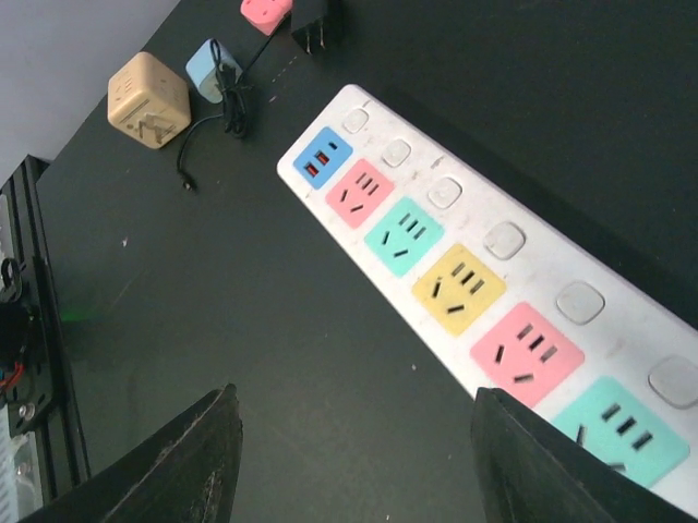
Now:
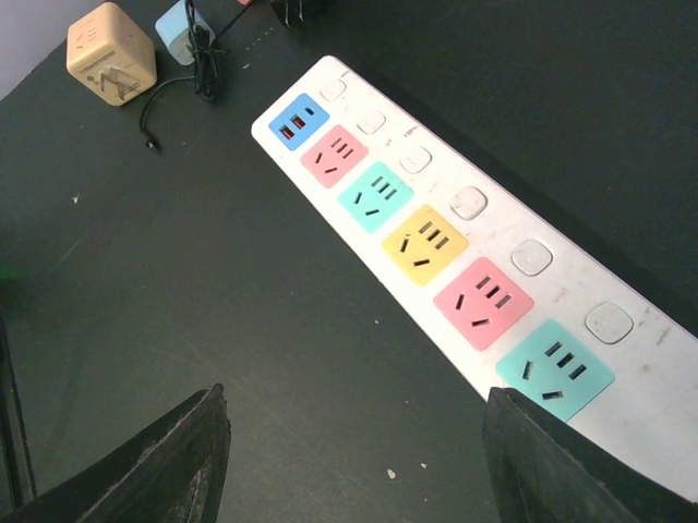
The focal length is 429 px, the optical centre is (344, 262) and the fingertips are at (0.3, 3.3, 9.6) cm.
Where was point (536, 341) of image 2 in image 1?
[589, 402]
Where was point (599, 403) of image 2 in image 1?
[671, 481]
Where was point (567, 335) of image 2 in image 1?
[627, 395]
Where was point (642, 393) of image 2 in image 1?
out of view
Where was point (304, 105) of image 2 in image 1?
[328, 139]
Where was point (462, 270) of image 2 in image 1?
[500, 317]
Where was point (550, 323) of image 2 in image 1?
[605, 380]
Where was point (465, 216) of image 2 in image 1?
[501, 255]
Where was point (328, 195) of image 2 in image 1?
[355, 236]
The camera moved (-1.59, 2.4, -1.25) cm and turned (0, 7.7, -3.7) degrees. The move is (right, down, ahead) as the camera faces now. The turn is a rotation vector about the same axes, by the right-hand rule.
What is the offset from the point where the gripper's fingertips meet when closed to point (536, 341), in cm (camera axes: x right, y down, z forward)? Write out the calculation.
Match in image 1: (589, 402)
Lens distortion: small
Corrected for the turn = (589, 402) rotated by (0, -7.7, 3.7) degrees = (509, 406)
Parallax in y = 406 - 341 = 65 px
Pixels from centre = 406 - 262 = 144 px
Depth = (focal length · move down - pixels from centre · move ahead) / parallax = (429 · 2.4 - 144 · (-1.25)) / 65 = (1029.6 - (-180)) / 65 = 1209.6 / 65 = 18.6 cm
Right of the camera = (x - centre x) · depth / focal length = (536 - 344) · 18.6 / 429 = 8.3 cm
Down from the camera = (y - centre y) · depth / focal length = (341 - 262) · 18.6 / 429 = 3.4 cm
From the fingertips = (right, down, depth) - fingertips = (8.3, 3.4, 18.6) - (0.3, 3.3, 9.6) = (8.0, 0.1, 9.0) cm
Between the fingers? no
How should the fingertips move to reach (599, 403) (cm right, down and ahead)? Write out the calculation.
Match in image 1: (671, 481)
Lens distortion: small
Corrected for the turn = (671, 481) rotated by (0, -7.7, 3.7) degrees = (575, 480)
Parallax in y = 480 - 403 = 77 px
Pixels from centre = 480 - 262 = 218 px
Depth = (focal length · move down - pixels from centre · move ahead) / parallax = (429 · 2.4 - 218 · (-1.25)) / 77 = (1029.6 - (-272.5)) / 77 = 1302.1 / 77 = 16.9 cm
Right of the camera ≈ 10.2 cm
Down from the camera ≈ 5.6 cm
From the fingertips = (right, down, depth) - fingertips = (10.2, 5.6, 16.9) - (0.3, 3.3, 9.6) = (9.9, 2.3, 7.3) cm
Between the fingers? no
